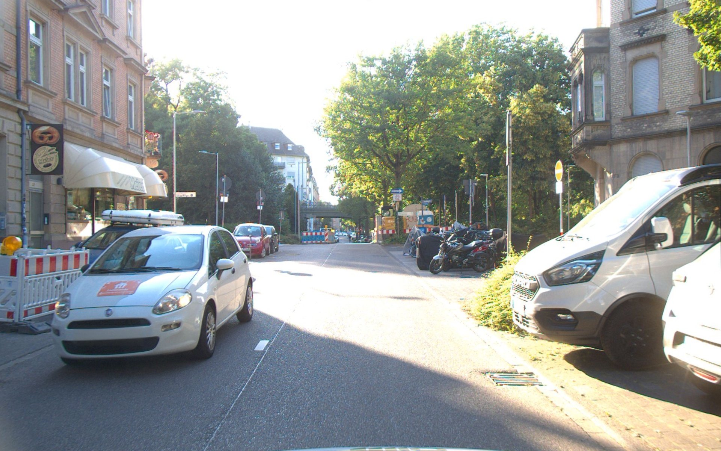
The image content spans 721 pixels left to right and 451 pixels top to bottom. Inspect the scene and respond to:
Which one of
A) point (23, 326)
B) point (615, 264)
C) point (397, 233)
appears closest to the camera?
point (615, 264)

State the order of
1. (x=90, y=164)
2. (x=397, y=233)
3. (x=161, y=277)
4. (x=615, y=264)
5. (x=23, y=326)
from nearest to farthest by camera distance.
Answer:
1. (x=615, y=264)
2. (x=161, y=277)
3. (x=23, y=326)
4. (x=90, y=164)
5. (x=397, y=233)

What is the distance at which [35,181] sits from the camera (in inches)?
724

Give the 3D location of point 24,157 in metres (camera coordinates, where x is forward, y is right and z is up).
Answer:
(17.24, -9.73, 1.75)

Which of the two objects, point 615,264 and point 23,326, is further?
point 23,326

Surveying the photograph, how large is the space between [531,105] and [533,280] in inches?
1489

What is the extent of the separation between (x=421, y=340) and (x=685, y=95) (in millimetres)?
19518

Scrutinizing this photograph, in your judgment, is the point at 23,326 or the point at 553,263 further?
the point at 23,326

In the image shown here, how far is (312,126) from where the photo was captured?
38.5 meters

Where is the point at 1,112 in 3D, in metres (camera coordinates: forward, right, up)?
(16.20, -9.76, 2.79)

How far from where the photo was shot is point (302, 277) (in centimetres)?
1734

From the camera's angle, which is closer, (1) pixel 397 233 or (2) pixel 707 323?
(2) pixel 707 323

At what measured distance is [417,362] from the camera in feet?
22.2

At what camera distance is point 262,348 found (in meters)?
7.45

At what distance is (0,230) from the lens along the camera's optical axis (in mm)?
16558

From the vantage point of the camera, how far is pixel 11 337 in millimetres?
8799

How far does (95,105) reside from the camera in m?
22.2

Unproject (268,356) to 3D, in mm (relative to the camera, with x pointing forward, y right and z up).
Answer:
(6986, -1127, -1480)

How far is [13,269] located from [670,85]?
22.8m

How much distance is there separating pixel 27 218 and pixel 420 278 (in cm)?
1140

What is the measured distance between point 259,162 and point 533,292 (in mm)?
55944

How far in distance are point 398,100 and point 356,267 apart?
55.8 feet

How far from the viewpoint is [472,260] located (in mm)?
18510
